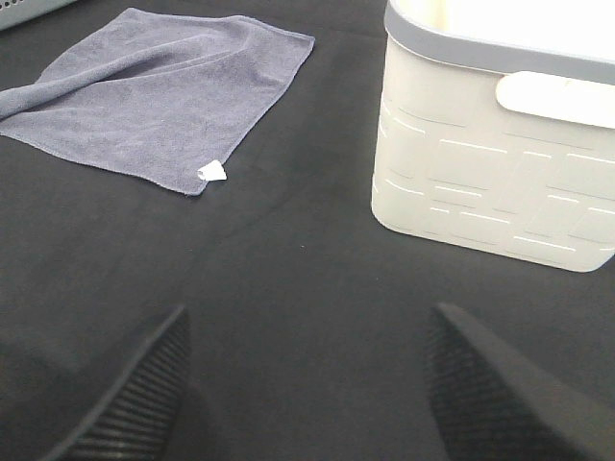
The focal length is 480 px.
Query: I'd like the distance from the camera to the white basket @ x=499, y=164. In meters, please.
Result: 0.348 meters
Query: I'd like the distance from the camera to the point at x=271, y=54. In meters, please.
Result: 0.649 meters
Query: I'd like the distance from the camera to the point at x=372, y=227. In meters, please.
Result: 0.463 meters
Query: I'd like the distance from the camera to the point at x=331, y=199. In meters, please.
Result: 0.486 meters
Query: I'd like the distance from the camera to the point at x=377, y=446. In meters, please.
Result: 0.336 meters
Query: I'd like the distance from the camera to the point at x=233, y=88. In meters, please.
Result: 0.602 meters
